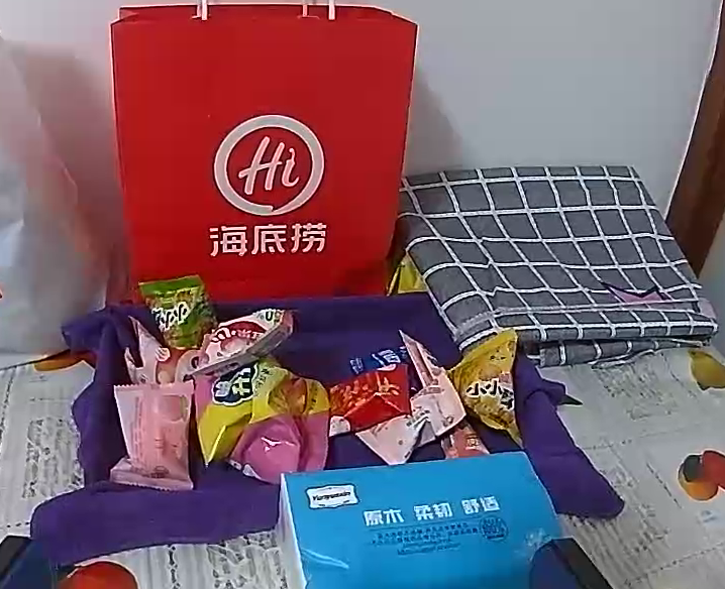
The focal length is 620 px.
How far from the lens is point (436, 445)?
439mm

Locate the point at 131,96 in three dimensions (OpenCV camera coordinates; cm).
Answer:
(-15.9, -14.5, 40.6)

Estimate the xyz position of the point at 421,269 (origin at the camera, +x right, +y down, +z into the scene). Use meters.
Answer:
(0.053, -0.023, 0.558)

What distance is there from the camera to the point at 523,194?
0.658 meters

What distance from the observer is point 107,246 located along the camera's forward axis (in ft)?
1.666

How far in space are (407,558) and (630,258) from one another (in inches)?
18.98

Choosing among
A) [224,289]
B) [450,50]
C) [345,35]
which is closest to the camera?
[345,35]

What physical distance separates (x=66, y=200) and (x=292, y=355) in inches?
8.82

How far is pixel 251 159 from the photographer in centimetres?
46.1

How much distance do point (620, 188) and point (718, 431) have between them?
0.314m

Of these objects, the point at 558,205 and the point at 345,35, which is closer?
the point at 345,35

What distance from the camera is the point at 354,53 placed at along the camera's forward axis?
1.454 ft

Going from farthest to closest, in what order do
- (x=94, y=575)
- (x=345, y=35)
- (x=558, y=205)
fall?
(x=558, y=205) → (x=345, y=35) → (x=94, y=575)

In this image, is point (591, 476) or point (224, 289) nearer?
point (591, 476)

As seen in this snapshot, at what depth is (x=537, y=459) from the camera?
1.308ft

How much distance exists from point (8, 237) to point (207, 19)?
8.26 inches

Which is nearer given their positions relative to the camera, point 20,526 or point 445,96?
point 20,526

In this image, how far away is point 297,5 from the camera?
50.9 cm

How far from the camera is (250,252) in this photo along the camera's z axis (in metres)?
0.507

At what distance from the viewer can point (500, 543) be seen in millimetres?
309

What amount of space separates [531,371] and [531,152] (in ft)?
0.998

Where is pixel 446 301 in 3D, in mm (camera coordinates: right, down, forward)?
(72, 5, 528)

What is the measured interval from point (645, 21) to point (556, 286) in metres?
0.348
